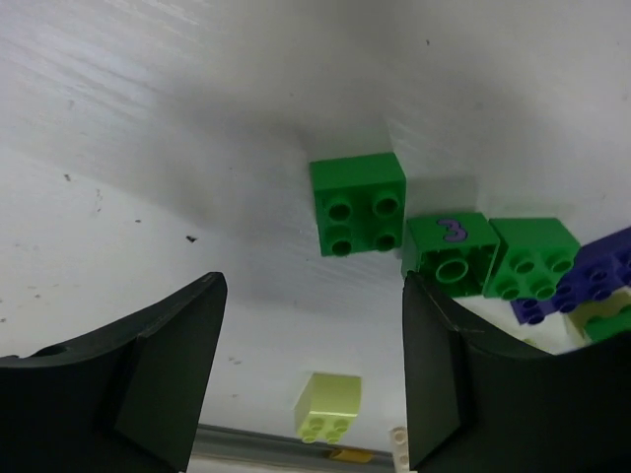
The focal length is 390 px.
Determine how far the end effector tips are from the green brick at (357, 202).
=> 4.0 centimeters
